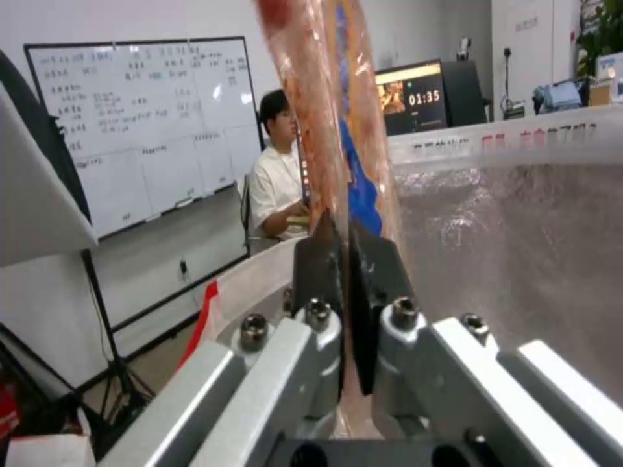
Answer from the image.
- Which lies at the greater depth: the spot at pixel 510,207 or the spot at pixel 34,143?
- The spot at pixel 34,143.
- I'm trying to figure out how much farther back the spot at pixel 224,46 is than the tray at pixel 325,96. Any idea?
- 101.7 inches.
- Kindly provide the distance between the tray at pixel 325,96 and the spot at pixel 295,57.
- 0.8 inches.
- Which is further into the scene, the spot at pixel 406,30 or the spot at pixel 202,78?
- The spot at pixel 406,30.
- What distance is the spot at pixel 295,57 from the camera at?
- 5.5 inches.
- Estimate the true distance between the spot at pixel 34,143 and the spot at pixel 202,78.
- 67.4 inches.
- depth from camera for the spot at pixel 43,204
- 44.7 inches.
